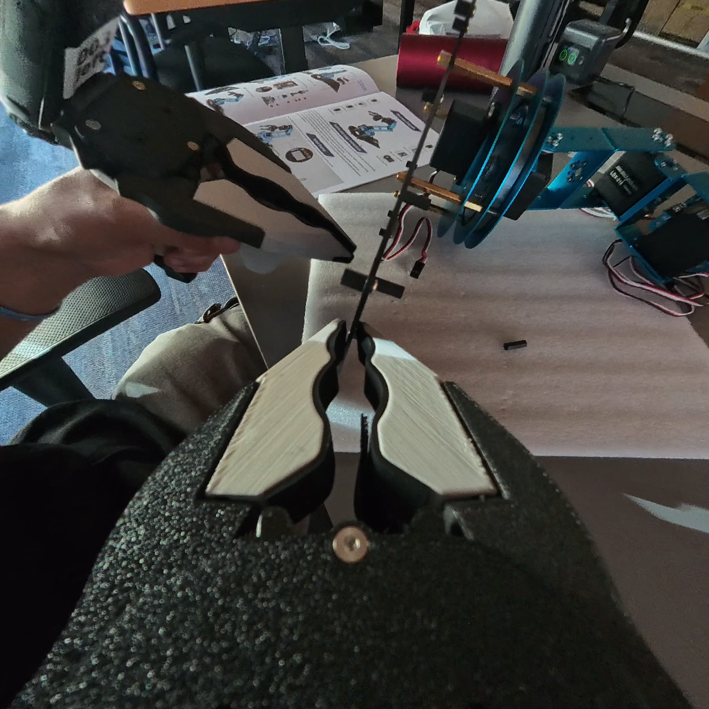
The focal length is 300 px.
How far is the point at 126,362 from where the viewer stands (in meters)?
1.047

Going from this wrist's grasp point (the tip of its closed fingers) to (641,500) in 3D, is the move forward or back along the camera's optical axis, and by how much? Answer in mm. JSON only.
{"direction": "forward", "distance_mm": 26}

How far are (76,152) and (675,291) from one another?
1.414 ft

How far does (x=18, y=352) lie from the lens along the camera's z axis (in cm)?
31.0

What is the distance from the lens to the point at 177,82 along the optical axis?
1.109 m

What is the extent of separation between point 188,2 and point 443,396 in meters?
1.038

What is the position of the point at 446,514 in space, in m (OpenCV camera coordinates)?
(0.019, 0.033, 0.061)

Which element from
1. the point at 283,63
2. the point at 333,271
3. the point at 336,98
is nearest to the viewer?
the point at 333,271

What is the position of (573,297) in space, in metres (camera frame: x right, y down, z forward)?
(0.188, -0.049, 0.255)

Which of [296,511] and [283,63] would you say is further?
[283,63]

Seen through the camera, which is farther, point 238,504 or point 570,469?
point 570,469

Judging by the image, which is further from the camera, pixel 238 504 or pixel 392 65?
pixel 392 65

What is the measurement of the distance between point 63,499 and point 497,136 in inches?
14.63

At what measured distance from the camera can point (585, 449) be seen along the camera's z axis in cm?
19.2

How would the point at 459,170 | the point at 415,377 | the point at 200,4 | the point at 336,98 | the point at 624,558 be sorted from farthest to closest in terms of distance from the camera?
the point at 200,4, the point at 336,98, the point at 459,170, the point at 624,558, the point at 415,377

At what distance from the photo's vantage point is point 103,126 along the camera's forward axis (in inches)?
5.89

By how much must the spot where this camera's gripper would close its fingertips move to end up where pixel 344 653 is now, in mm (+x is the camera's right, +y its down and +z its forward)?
(-1, 55, -112)

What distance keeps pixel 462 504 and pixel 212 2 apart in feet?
3.501

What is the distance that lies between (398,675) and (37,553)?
248mm

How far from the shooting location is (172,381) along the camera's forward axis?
329 millimetres

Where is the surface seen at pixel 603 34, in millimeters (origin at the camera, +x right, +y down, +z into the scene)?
(375, -483, 448)

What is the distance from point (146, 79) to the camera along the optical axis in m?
0.169

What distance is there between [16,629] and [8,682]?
0.021 metres

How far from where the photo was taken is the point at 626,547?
16.7 centimetres

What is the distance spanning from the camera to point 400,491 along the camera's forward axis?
69mm

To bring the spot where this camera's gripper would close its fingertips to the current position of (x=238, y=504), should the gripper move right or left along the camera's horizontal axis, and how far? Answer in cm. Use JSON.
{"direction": "left", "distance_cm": 2.3}

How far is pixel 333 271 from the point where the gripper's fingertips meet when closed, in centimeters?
13.8
